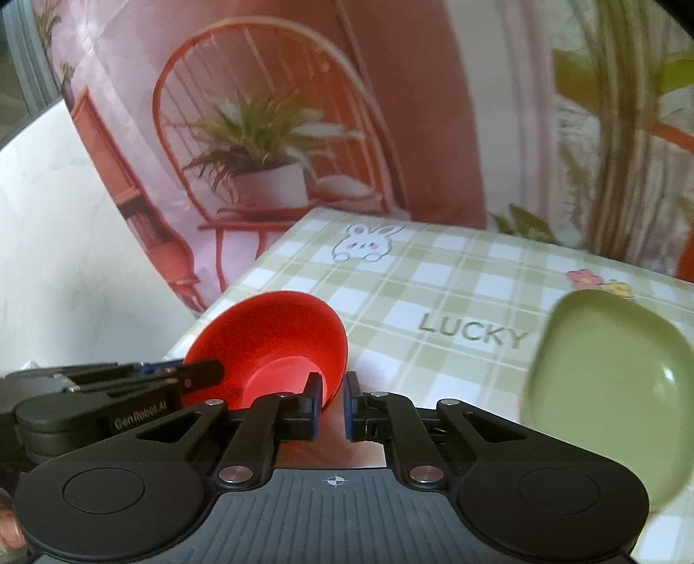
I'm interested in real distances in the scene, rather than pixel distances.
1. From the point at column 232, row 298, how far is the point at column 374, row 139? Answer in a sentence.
A straight line from the point at column 232, row 298 to the point at column 374, row 139 would be 267 millimeters long.
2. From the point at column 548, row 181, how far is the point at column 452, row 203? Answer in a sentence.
A straight line from the point at column 548, row 181 to the point at column 452, row 203 would be 136 millimeters long.
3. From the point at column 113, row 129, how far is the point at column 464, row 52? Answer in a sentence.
A straight line from the point at column 113, row 129 to the point at column 464, row 52 would be 662 millimeters long.
